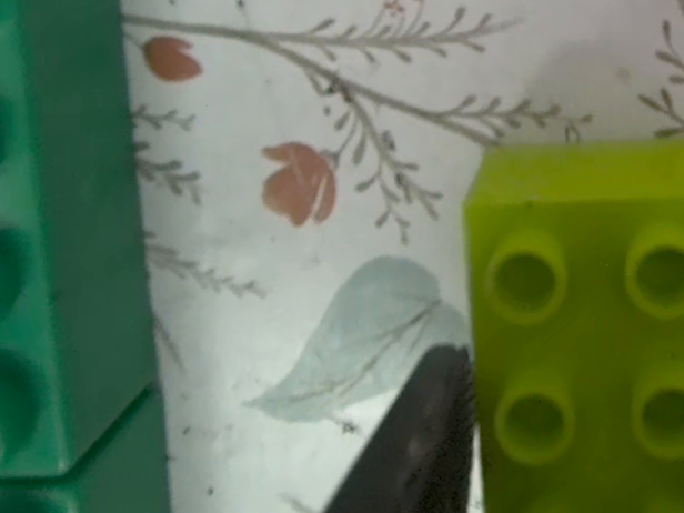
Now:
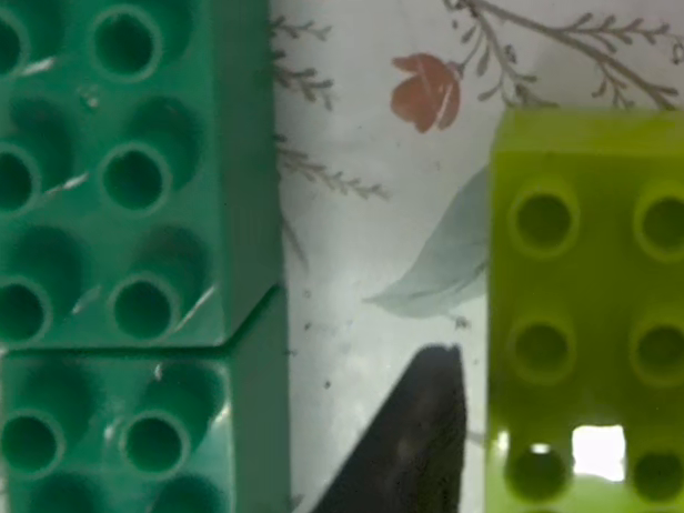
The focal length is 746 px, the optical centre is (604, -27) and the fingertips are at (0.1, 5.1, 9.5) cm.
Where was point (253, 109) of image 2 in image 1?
[111, 207]
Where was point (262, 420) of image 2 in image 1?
out of view
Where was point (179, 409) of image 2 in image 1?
out of view
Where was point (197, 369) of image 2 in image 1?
[36, 500]
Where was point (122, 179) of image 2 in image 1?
out of view
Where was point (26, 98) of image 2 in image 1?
out of view
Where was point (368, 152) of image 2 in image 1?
[240, 248]
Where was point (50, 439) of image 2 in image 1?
out of view
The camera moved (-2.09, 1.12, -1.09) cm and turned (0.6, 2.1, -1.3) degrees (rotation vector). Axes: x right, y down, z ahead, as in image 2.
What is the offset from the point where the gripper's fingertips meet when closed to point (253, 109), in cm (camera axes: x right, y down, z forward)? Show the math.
In image 1: (111, 207)
Lens distortion: small
Without the rotation = (111, 207) rotated by (-0.6, -2.1, 1.3) degrees = (63, 210)
Disparity in x = 63 − 253 = -190 px
Pixels from centre = 63 − 604 = -541 px
Depth = (focal length × move right − pixels from centre × move ahead) / disparity = (746 × (-2.09) − (-541) × (-1.09)) / (-190) = (-1559.14 − 589.69) / (-190) = -2148.83 / (-190) = 11.3 cm
Right of the camera ≈ -5.3 cm
Down from the camera ≈ 1.9 cm
From the fingertips = (right, down, depth) − fingertips = (-5.3, 1.9, 11.3) − (0.1, 5.1, 9.5) = (-5.4, -3.2, 1.8) cm
Between the fingers? no
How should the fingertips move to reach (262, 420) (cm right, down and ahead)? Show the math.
In image 1: out of view, so can't triangulate
Depth ≈ 11.3 cm
Right of the camera ≈ -5.2 cm
Down from the camera ≈ 6.3 cm
From the fingertips = (right, down, depth) − fingertips = (-5.2, 6.3, 11.3) − (0.1, 5.1, 9.5) = (-5.3, 1.2, 1.8) cm
Between the fingers? no
